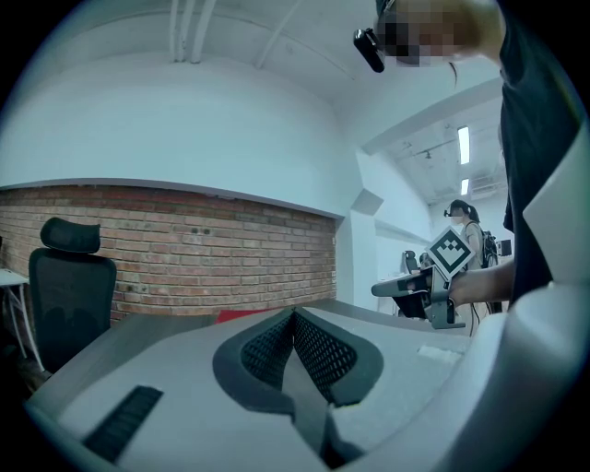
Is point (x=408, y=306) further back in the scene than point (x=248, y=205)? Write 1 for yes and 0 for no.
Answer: 0
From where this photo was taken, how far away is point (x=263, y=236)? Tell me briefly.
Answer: 38 in or so.
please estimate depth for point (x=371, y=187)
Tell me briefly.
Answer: About 46 in.
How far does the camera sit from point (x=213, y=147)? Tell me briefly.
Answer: It's 28 in away.
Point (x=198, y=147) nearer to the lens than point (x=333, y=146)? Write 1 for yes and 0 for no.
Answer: 1
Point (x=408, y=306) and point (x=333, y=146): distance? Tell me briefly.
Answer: Roughly 63 in.
